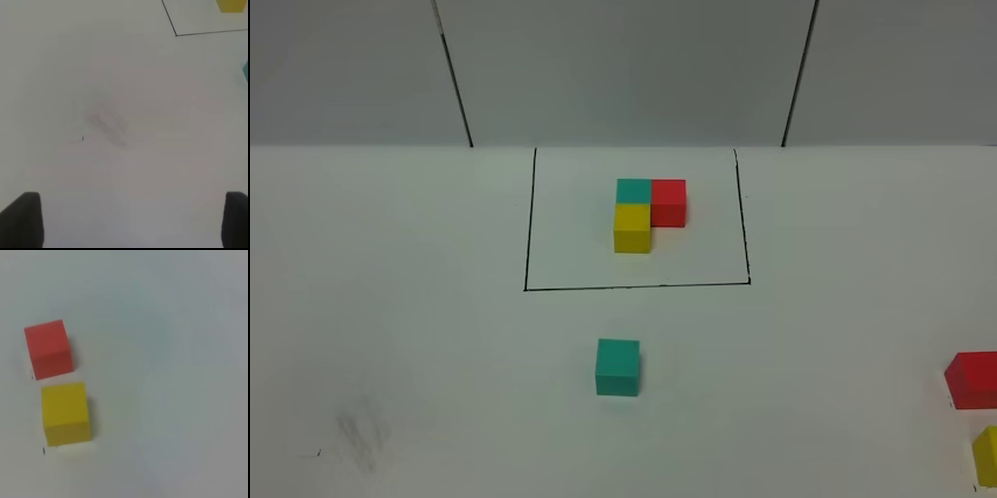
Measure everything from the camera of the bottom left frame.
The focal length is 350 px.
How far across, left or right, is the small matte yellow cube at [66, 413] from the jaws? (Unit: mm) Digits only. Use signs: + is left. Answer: 24
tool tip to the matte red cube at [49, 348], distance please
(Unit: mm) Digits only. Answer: 278
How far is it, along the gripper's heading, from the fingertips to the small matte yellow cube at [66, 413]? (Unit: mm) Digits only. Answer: 193
